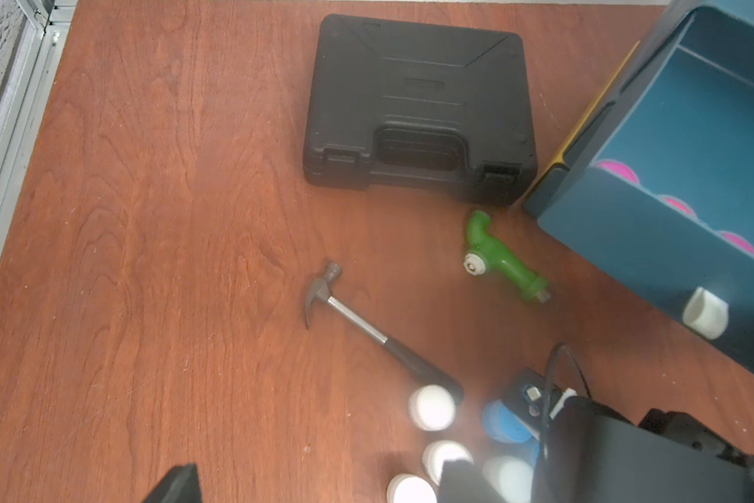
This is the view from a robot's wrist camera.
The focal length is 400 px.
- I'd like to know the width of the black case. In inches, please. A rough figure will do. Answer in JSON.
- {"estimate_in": 9}
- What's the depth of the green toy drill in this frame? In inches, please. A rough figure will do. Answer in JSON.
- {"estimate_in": 16}
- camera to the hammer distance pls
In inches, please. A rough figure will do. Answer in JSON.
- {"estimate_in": 14}
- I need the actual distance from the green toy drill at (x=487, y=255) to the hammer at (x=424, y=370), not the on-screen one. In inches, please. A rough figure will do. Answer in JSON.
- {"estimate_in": 5}
